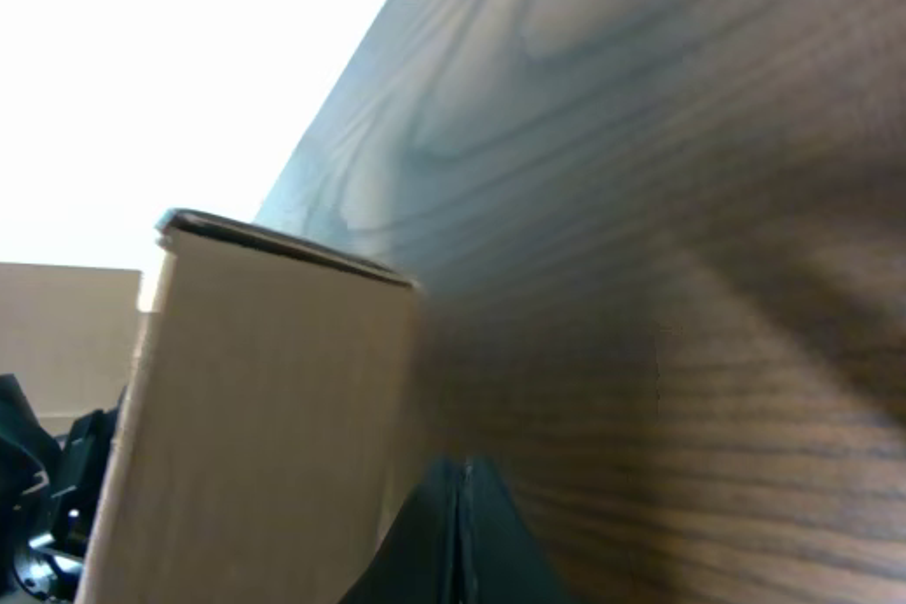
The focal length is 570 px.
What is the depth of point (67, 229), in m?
0.69
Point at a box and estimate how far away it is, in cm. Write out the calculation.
Pixel: (240, 510)
Edge pixels: (122, 406), (386, 465)
Apparent size = sqrt((386 - 122)^2 + (465 - 406)^2) = 271 px
Physical size: about 4.4 cm
Depth = focal length * physical size / apparent size = 570 * 4.4 / 271 = 9.3 cm
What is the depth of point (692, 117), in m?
0.14
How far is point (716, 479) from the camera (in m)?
0.13
